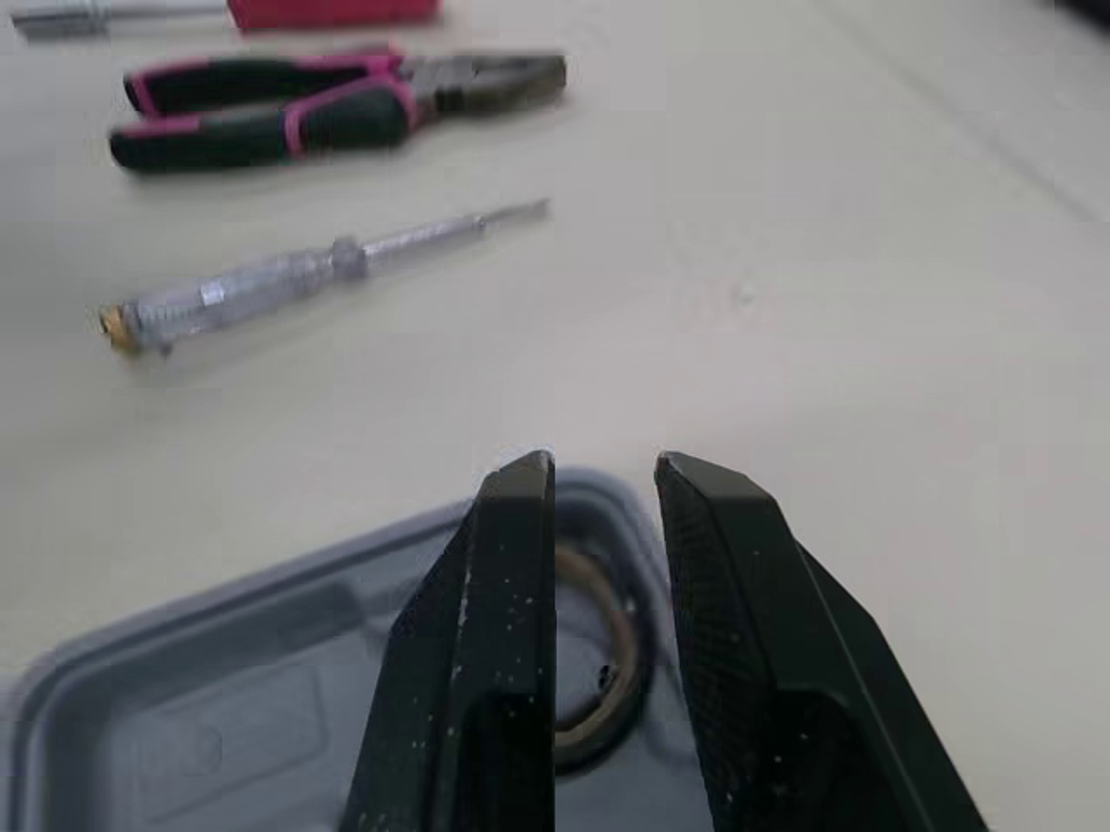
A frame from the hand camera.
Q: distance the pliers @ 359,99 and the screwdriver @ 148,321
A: 9.6 centimeters
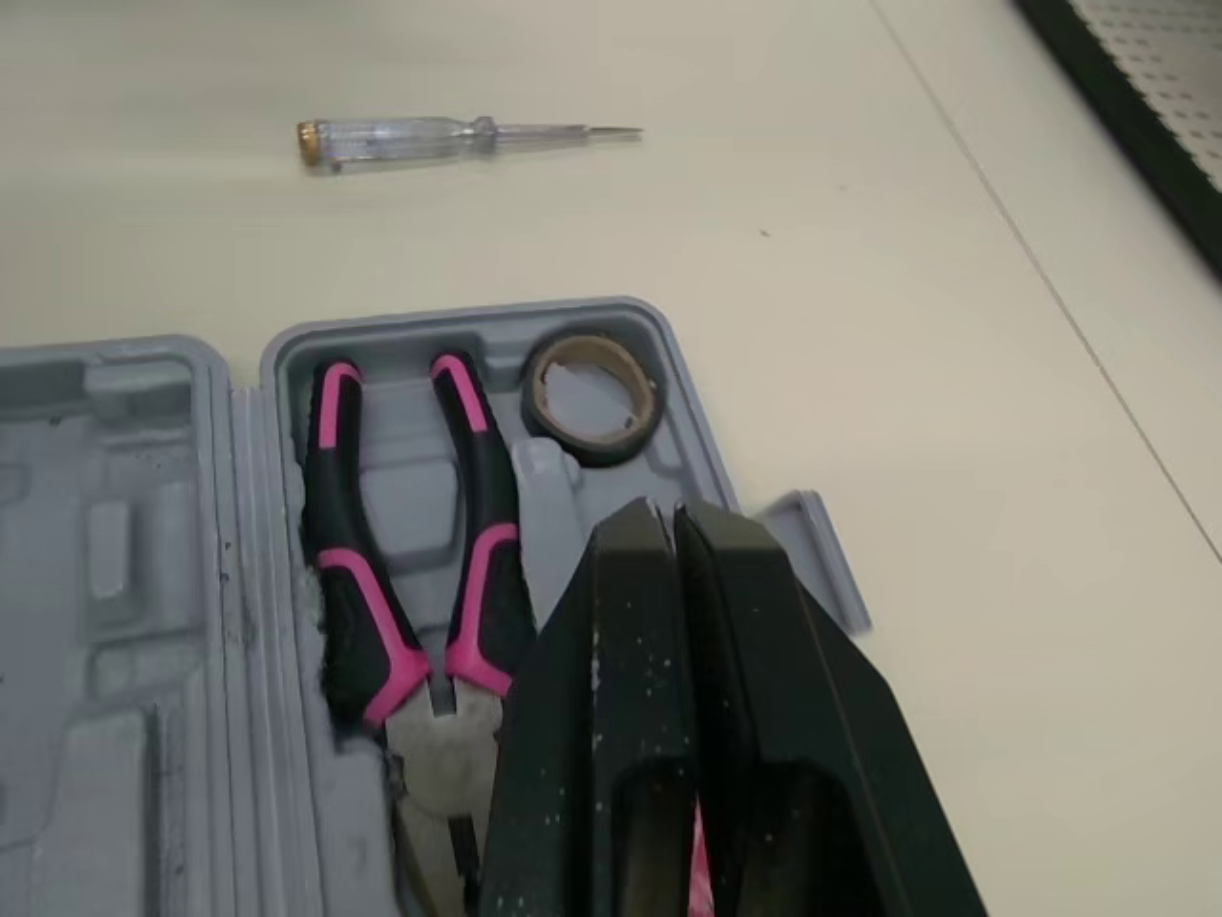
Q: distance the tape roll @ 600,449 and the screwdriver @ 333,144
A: 15.0 centimeters
